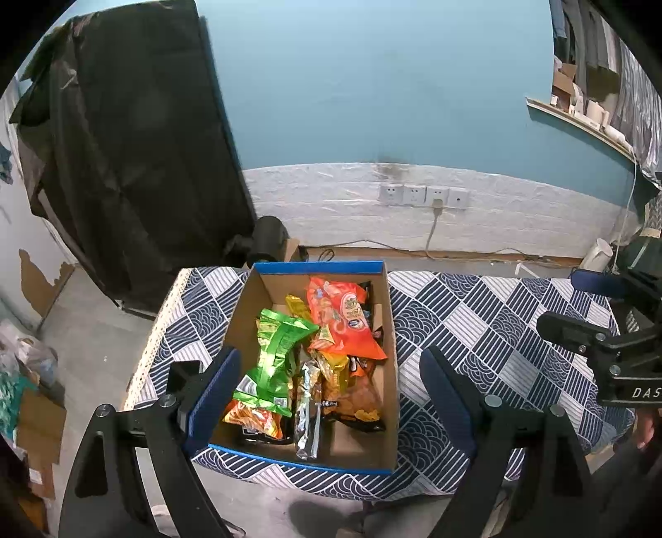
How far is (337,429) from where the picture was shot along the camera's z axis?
1.038 ft

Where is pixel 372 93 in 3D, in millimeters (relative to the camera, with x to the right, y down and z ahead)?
(129, -551, 601)

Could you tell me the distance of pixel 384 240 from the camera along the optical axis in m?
1.025

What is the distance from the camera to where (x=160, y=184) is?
489 millimetres

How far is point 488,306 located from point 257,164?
2.775 ft

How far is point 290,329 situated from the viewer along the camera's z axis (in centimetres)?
31.8

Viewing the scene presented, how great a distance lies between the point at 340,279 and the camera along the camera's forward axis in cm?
42.5

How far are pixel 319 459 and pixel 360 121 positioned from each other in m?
0.845

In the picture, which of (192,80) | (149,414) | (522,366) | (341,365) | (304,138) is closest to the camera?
(149,414)

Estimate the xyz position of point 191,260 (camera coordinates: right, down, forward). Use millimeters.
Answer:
(-398, -52, 658)

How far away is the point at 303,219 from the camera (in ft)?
3.280

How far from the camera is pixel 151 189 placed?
1.527 feet

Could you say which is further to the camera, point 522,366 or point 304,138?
point 304,138

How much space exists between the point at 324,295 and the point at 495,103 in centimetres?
79.2

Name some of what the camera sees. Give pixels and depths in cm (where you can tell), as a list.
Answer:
- white kettle [596, 254]
- dark covered cabinet [124, 145]
- blue-and-white patterned cloth [476, 323]: 41.6 cm
- blue cardboard box [318, 465]

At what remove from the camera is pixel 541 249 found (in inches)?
35.06

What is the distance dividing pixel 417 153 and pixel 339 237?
469 millimetres

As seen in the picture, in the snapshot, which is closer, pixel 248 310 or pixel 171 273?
pixel 248 310
